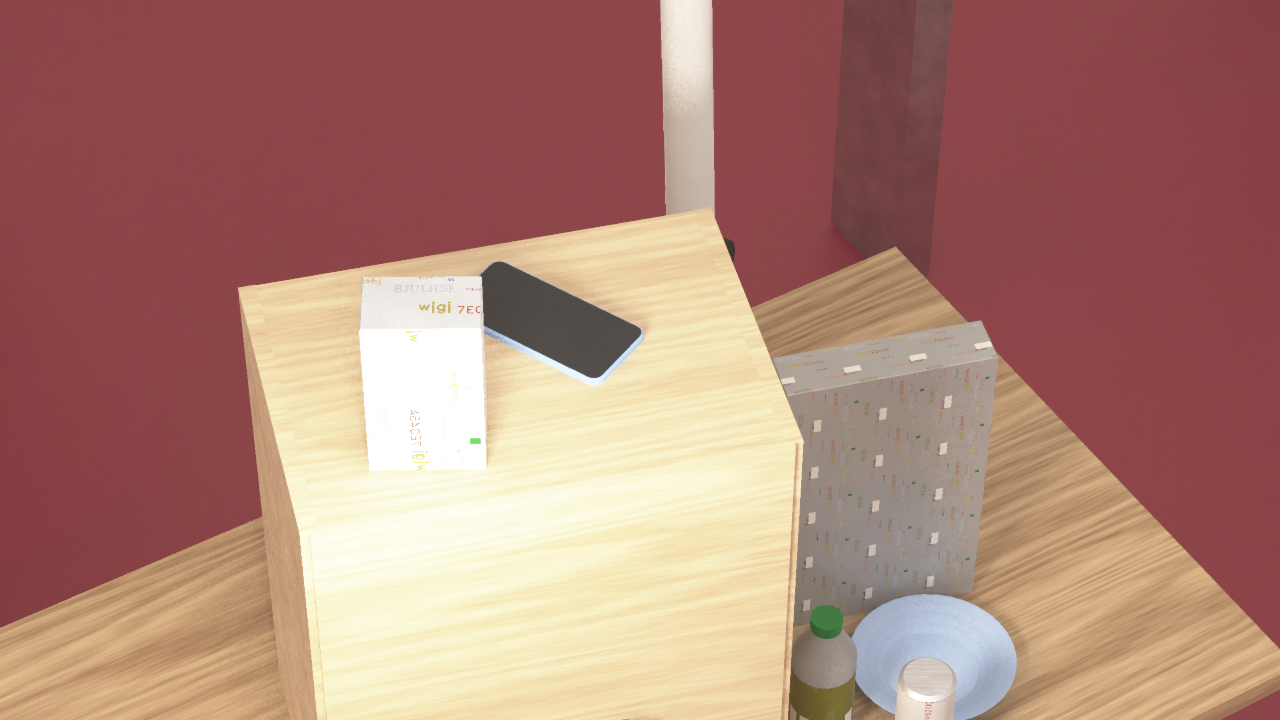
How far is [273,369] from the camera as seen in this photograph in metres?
2.897

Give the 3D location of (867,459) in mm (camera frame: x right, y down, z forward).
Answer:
(211, 92, 3225)

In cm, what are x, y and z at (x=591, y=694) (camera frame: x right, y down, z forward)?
(-4.2, 28.9, 299.9)

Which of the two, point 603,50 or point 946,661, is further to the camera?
point 603,50

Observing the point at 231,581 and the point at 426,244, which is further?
the point at 426,244

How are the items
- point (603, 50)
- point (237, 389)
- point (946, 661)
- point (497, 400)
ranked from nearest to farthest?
point (497, 400), point (946, 661), point (237, 389), point (603, 50)

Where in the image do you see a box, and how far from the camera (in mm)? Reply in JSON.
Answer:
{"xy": [424, 372], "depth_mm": 2737}

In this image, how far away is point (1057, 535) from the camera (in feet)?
11.344

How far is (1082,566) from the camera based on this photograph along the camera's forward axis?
3.429 m

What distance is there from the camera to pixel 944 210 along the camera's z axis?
5.090m

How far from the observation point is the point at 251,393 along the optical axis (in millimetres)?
3030

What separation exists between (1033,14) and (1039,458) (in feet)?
6.539

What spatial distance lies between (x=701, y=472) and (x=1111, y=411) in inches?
81.11

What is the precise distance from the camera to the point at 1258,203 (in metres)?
5.104

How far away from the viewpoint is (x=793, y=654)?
3.199 m

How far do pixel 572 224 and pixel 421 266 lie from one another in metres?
2.083

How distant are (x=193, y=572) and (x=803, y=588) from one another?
0.602 metres

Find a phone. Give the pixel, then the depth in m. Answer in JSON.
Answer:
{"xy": [555, 324], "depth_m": 2.926}

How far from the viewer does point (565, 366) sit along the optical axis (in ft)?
9.485
